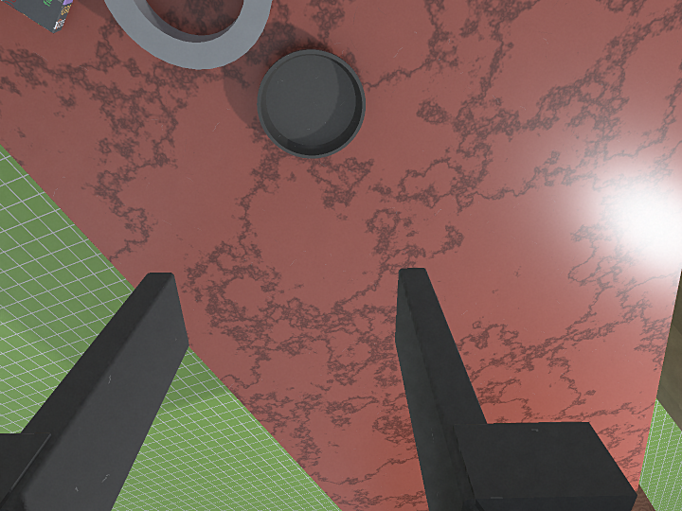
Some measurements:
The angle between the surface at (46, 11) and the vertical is 90°.
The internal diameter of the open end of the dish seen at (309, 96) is 8.1cm.
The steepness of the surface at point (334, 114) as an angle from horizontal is 0°.
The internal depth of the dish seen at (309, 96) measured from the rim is 1.2cm.
